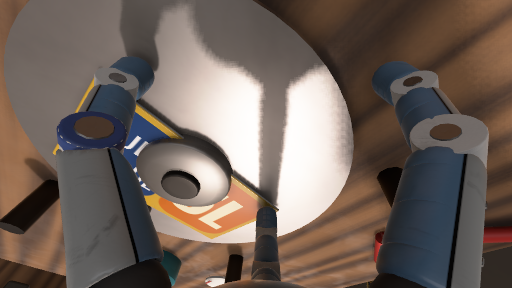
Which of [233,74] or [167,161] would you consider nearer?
[233,74]

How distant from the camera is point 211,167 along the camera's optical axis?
14.9cm

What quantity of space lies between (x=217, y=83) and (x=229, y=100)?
0.013 meters

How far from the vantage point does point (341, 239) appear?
0.805 feet

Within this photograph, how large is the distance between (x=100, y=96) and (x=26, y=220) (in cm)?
21.3

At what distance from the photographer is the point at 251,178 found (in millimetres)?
173

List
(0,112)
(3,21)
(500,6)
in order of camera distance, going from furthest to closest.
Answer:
(0,112)
(3,21)
(500,6)

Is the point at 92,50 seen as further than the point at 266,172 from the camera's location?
No

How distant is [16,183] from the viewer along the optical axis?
231 millimetres

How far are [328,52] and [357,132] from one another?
0.207 ft

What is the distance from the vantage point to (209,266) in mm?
336

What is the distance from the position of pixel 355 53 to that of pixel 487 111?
0.319 feet

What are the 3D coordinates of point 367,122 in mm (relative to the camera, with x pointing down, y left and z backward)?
(-15, -78, -143)

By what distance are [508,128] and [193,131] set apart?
0.699 ft

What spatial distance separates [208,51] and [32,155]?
0.218 meters

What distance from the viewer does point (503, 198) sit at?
178mm

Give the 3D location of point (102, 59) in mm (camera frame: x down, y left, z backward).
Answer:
(-49, 89, -119)

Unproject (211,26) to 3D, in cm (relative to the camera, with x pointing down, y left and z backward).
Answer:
(-5.9, 2.2, -10.3)

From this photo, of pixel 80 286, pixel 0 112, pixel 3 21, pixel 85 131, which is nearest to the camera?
pixel 80 286

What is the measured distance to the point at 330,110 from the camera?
0.127 metres

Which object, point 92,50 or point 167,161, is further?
point 167,161

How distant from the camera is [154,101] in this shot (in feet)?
0.438

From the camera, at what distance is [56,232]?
0.305 m
